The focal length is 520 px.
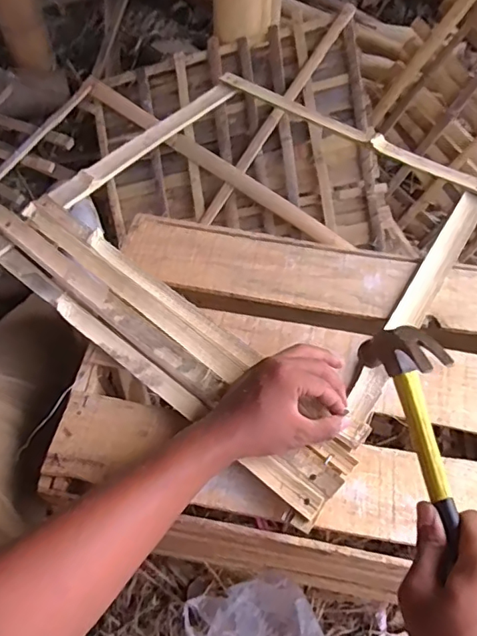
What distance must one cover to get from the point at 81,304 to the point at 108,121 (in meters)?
0.59

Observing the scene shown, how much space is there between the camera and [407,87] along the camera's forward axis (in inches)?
41.93

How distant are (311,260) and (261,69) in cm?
51.8

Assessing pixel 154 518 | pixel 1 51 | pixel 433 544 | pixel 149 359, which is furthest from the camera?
pixel 1 51

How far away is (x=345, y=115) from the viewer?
37.54 inches

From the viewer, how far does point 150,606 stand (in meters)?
0.71

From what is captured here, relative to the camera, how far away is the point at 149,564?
732 mm

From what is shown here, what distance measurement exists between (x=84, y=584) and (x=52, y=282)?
0.36 meters

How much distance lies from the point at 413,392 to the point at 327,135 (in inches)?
27.97

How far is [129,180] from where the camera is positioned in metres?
1.03

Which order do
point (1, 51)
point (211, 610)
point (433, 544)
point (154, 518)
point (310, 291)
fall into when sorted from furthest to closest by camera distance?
point (1, 51) > point (211, 610) > point (310, 291) > point (154, 518) > point (433, 544)

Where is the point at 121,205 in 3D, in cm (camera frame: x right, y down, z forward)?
(-22.9, -21.9, 103.0)

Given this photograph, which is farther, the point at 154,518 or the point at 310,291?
the point at 310,291

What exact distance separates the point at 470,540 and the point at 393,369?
12.3cm

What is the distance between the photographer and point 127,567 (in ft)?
1.31

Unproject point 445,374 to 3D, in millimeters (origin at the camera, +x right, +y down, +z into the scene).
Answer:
(223, 61, 556)

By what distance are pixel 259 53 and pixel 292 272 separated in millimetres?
565

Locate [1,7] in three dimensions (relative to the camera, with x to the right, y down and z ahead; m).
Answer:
(-0.514, -0.674, 1.166)

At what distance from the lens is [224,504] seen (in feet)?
1.62

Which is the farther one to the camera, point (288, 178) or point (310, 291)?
point (288, 178)

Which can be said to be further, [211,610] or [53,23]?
[53,23]

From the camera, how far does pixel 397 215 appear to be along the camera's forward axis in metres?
1.13

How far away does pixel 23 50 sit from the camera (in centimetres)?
124.9
